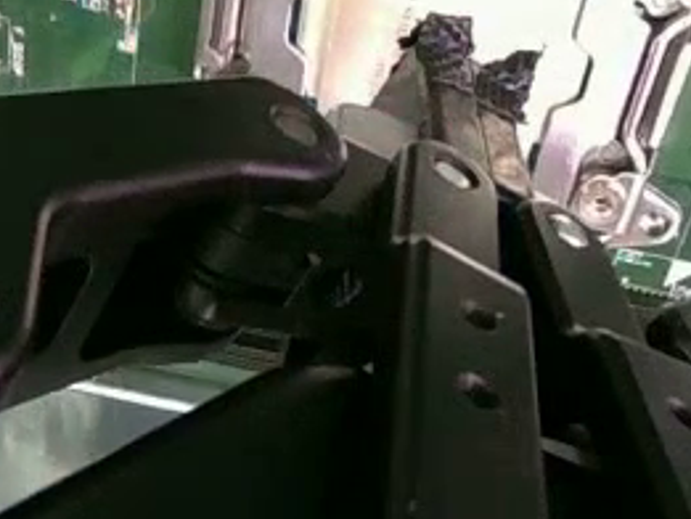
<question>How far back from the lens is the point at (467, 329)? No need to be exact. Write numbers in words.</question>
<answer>Nine centimetres.</answer>
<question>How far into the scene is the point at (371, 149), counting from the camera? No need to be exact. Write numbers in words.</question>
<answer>Thirteen centimetres.</answer>
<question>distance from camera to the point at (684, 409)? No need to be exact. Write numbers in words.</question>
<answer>Ten centimetres.</answer>
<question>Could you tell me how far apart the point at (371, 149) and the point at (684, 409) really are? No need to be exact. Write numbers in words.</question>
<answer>Five centimetres.</answer>
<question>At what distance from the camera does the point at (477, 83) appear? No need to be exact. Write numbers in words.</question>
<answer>Sixteen centimetres.</answer>
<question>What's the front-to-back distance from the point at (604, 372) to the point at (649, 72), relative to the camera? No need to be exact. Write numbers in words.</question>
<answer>Eight centimetres.</answer>
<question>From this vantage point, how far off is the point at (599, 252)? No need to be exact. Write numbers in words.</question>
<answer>Thirteen centimetres.</answer>
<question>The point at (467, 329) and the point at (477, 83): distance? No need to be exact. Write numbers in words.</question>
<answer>Eight centimetres.</answer>
